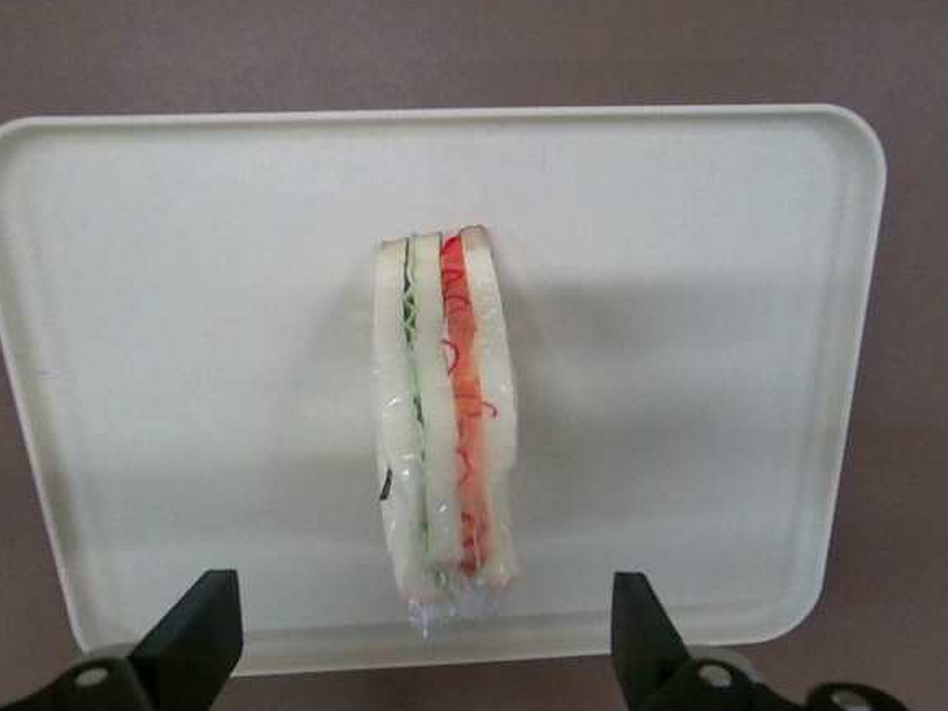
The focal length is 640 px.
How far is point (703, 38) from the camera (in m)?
0.254
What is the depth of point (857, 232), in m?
0.279
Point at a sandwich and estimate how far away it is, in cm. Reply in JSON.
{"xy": [443, 417], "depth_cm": 22.3}
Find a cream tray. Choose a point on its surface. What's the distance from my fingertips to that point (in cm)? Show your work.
Where the fingertips would meet: at (431, 579), depth ≈ 16.3 cm
Cream tray: at (147, 303), depth ≈ 27.1 cm
Forward = object depth - fingertip depth = 27.1 - 16.3 = 10.8 cm
Right of the fingertips ≈ -13.0 cm
Down from the fingertips ≈ -8.4 cm
Total distance = sqrt(forward^2 + right^2 + down^2) = sqrt(10.8^2 + (-13.0)^2 + (-8.4)^2) = 18.9 cm
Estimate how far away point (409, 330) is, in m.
0.236
